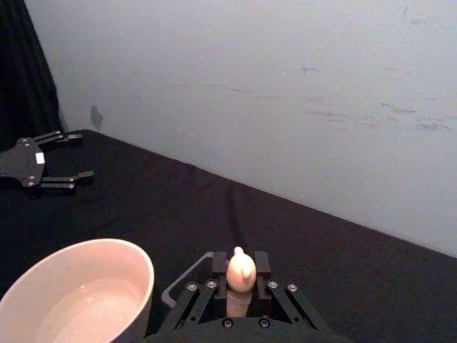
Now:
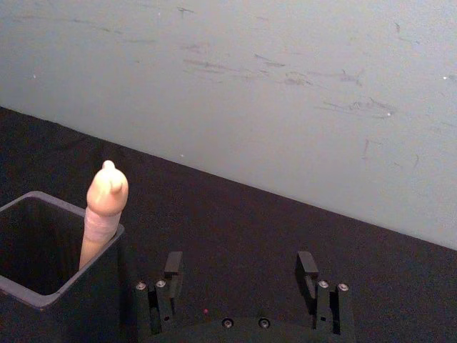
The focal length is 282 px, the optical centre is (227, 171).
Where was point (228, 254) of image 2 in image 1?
[357, 305]
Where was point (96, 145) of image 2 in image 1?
[226, 186]
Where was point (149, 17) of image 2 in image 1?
[275, 77]
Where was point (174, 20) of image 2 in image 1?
[298, 78]
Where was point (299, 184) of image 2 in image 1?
[436, 232]
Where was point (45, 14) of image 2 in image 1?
[190, 83]
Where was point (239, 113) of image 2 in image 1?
[363, 159]
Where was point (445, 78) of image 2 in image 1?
out of view
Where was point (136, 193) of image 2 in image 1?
[264, 234]
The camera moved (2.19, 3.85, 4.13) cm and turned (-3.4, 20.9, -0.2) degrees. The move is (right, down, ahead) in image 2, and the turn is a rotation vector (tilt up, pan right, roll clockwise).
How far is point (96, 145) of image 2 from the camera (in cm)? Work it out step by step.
Match in image 1: (226, 186)
Lens distortion: small
Without the rotation = (226, 186) rotated by (3.4, -20.9, 0.2) degrees = (118, 169)
Shift in y = 169 − 145 = 24 px
Pixels from centre = 169 − 171 = -2 px
Depth = (focal length × move down − pixels from centre × move ahead) ÷ shift = (282 × 3.85 − (-2) × 4.13) ÷ 24 = (1085.7 − (-8.26)) ÷ 24 = 1093.96 ÷ 24 = 45.6 cm
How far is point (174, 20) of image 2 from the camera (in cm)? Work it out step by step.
Match in image 1: (298, 78)
Lens distortion: small
Without the rotation = (298, 78) rotated by (3.4, -20.9, 0.2) degrees = (194, 61)
Shift in y = 61 − 20 = 41 px
Pixels from centre = 61 − 171 = -110 px
Depth = (focal length × move down − pixels from centre × move ahead) ÷ shift = (282 × 3.85 − (-110) × 4.13) ÷ 41 = (1085.7 − (-454.3)) ÷ 41 = 1540 ÷ 41 = 37.6 cm
